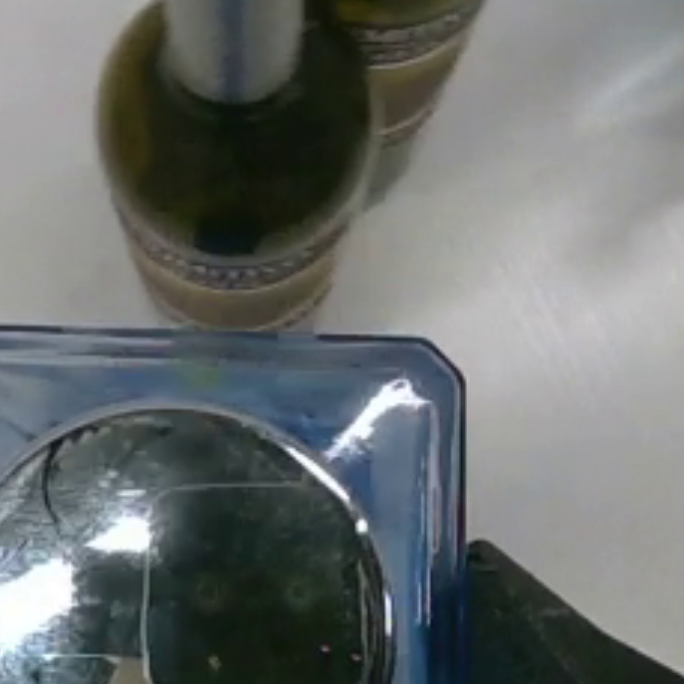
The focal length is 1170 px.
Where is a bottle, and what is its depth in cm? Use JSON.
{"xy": [237, 120], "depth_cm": 26.3}
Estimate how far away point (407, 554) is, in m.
0.12
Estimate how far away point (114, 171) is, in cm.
29.0
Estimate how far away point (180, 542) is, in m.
0.10
